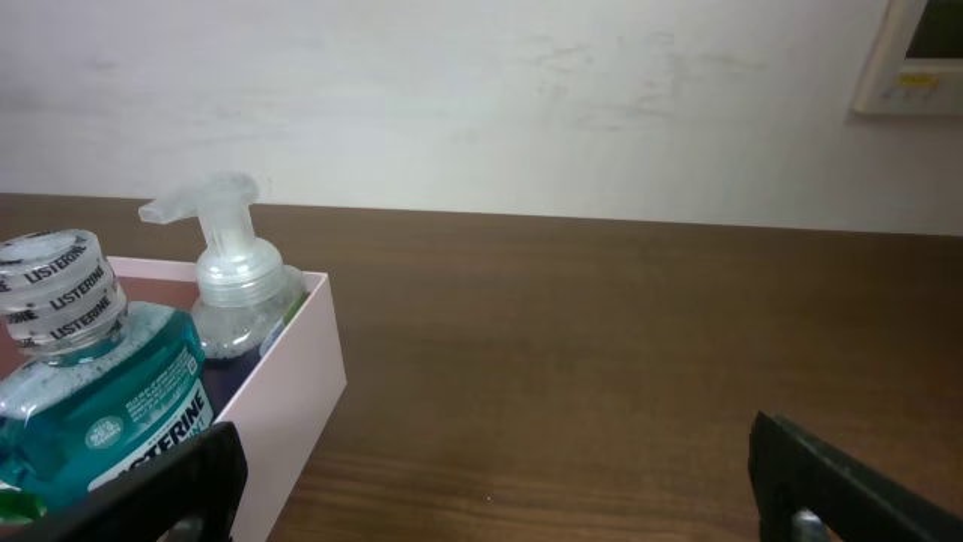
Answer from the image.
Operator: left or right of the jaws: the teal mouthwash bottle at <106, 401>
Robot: left
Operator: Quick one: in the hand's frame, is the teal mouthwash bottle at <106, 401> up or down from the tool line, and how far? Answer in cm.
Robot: 4.0 centimetres down
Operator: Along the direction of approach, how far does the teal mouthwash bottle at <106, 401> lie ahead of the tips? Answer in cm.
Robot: around 6.0 centimetres
